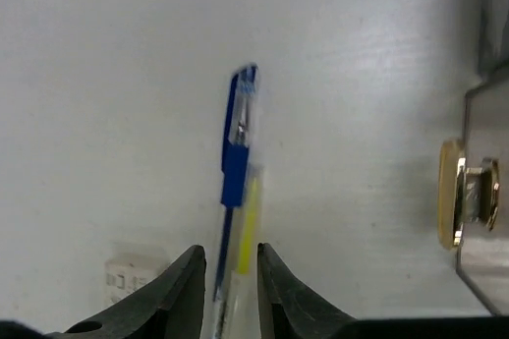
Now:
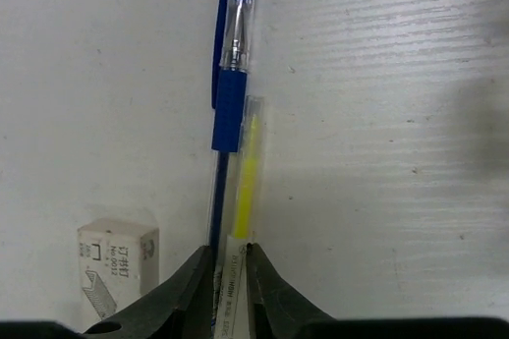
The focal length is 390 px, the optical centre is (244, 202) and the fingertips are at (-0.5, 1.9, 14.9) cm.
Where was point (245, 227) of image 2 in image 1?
[246, 265]
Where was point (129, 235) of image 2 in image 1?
[148, 268]
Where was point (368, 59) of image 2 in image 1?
[338, 139]
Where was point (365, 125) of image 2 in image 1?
[336, 189]
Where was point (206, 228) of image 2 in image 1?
[214, 265]
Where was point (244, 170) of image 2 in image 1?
[245, 220]
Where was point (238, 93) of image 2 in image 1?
[242, 161]
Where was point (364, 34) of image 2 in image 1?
[335, 121]
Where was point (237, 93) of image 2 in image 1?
[241, 161]
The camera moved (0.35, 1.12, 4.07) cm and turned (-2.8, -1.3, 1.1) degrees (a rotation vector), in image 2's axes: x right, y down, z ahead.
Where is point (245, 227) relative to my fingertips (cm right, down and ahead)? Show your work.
In image 1: (246, 265)
Lens distortion: small
Corrected for the turn = (246, 265) rotated by (2.8, 1.3, -1.1) degrees = (256, 245)
Disparity in y = 245 − 227 = 18 px
Pixels from centre = 245 − 202 = 43 px
Depth = (focal length × move down − pixels from centre × move ahead) / disparity = (390 × 1.12 − 43 × 4.07) / 18 = (436.8 − 175.01) / 18 = 261.79 / 18 = 14.5 cm
Right of the camera = (x − centre x) × depth / focal length = (245 − 244) × 14.5 / 390 = 0.0 cm
Down from the camera = (y − centre y) × depth / focal length = (227 − 202) × 14.5 / 390 = 0.9 cm
From the fingertips = (right, down, depth) − fingertips = (0.0, 0.9, 14.5) − (-0.5, 1.9, 14.9) = (0.5, -1.0, -0.4) cm
If I closed now, would that point be between the fingertips? maybe
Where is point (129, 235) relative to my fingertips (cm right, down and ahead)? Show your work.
In image 1: (148, 268)
Lens distortion: small
Corrected for the turn = (148, 268) rotated by (2.8, 1.3, -1.1) degrees = (159, 250)
Disparity in x = 159 − 129 = 30 px
Pixels from centre = 159 − 244 = -85 px
Depth = (focal length × move right − pixels from centre × move ahead) / disparity = (390 × 0.35 − (-85) × 4.07) / 30 = (136.5 − (-345.95)) / 30 = 482.45 / 30 = 16.1 cm
Right of the camera = (x − centre x) × depth / focal length = (129 − 244) × 16.1 / 390 = -4.7 cm
Down from the camera = (y − centre y) × depth / focal length = (235 − 202) × 16.1 / 390 = 1.4 cm
From the fingertips = (right, down, depth) − fingertips = (-4.7, 1.4, 16.1) − (-0.5, 1.9, 14.9) = (-4.2, -0.5, 1.2) cm
If I closed now, would that point be between the fingertips? maybe
